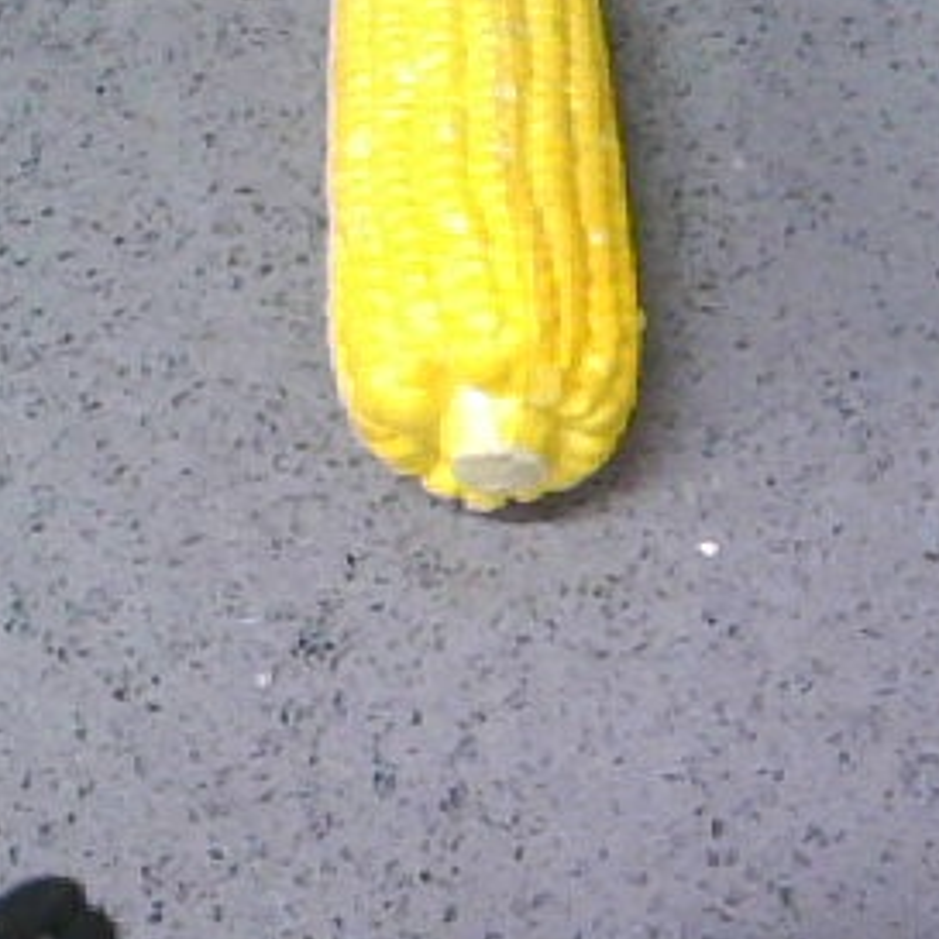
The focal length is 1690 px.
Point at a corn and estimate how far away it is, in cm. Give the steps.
Pixel: (483, 297)
Edges: (331, 123), (617, 123)
Size in pixels = 617 - 331 = 286 px
Actual size ≈ 4.7 cm
Depth = focal length · actual size / size in pixels = 1690 · 4.7 / 286 = 27.8 cm
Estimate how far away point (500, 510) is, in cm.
29.0
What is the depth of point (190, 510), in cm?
28.9
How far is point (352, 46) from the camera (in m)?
0.287
